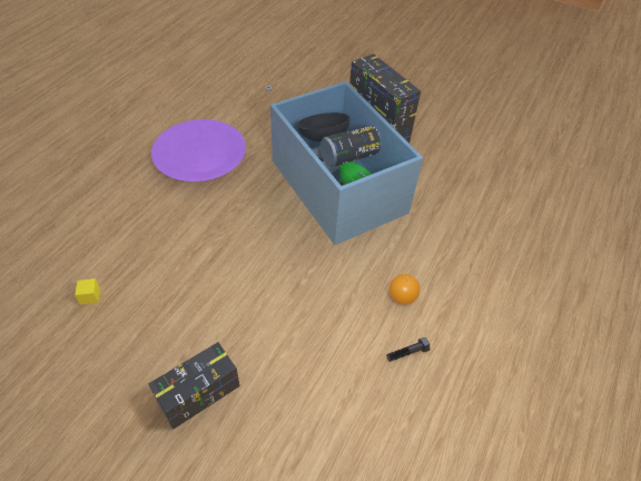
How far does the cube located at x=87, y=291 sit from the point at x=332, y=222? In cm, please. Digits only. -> 49.8
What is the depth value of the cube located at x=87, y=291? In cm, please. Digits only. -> 101.7
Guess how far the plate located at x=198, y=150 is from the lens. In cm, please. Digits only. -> 132.0
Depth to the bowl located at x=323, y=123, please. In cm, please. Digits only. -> 124.3
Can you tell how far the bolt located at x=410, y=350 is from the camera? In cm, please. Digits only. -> 98.1
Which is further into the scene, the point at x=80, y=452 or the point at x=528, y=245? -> point at x=528, y=245
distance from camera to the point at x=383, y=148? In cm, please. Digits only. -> 119.9
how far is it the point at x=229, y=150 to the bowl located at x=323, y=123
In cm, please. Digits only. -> 25.0
